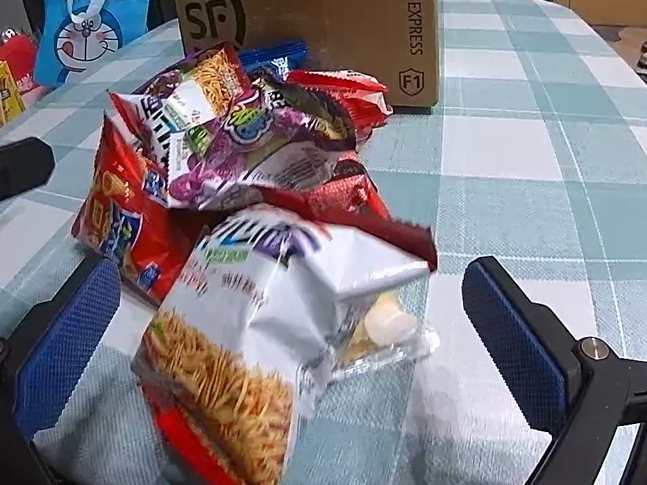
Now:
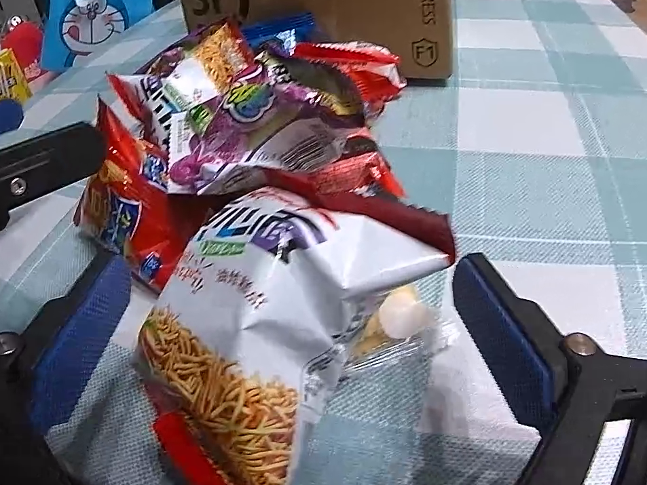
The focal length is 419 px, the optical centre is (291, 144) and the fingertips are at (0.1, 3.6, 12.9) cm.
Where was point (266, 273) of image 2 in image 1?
[268, 277]
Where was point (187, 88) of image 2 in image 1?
[186, 109]
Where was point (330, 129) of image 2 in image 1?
[322, 152]
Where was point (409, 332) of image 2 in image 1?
[393, 339]
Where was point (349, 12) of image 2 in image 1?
[341, 41]
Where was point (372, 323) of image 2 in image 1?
[359, 331]
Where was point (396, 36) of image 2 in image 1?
[384, 65]
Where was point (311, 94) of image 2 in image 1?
[306, 119]
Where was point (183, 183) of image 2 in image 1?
[182, 199]
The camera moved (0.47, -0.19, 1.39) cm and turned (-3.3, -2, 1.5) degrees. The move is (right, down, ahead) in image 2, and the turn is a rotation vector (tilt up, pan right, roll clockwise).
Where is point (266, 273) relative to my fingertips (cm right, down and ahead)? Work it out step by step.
Match in image 1: (268, 277)
Lens distortion: small
Without the rotation = (268, 277) rotated by (3.3, 2, -1.5) degrees = (286, 251)
Disparity in y = 251 - 273 = -22 px
Pixels from centre = 251 - 144 = 107 px
Depth = (focal length × move down - pixels from centre × move ahead) / disparity = (419 × (-0.19) - 107 × 1.39) / (-22) = (-79.61 - 148.73) / (-22) = -228.34 / (-22) = 10.4 cm
Right of the camera = (x - centre x) × depth / focal length = (266 - 291) × 10.4 / 419 = -0.6 cm
Down from the camera = (y - centre y) × depth / focal length = (273 - 144) × 10.4 / 419 = 3.2 cm
Offset = (right, down, depth) - fingertips = (-0.6, 3.2, 10.4) - (0.1, 3.6, 12.9) = (-0.7, -0.4, -2.5) cm
Would the fingertips close on that exact spot? yes
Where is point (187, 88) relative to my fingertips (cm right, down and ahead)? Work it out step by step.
Match in image 1: (186, 109)
Lens distortion: small
Without the rotation = (186, 109) rotated by (3.3, 2, -1.5) degrees = (200, 88)
Disparity in x = 200 - 187 = 13 px
Pixels from centre = 200 - 291 = -91 px
Depth = (focal length × move right - pixels from centre × move ahead) / disparity = (419 × 0.47 - (-91) × 1.39) / 13 = (196.93 - (-126.49)) / 13 = 323.42 / 13 = 24.9 cm
Right of the camera ≈ -6.4 cm
Down from the camera ≈ -3.4 cm
Offset = (right, down, depth) - fingertips = (-6.4, -3.4, 24.9) - (0.1, 3.6, 12.9) = (-6.5, -7.0, 12.0) cm
Would the fingertips close on that exact spot? no
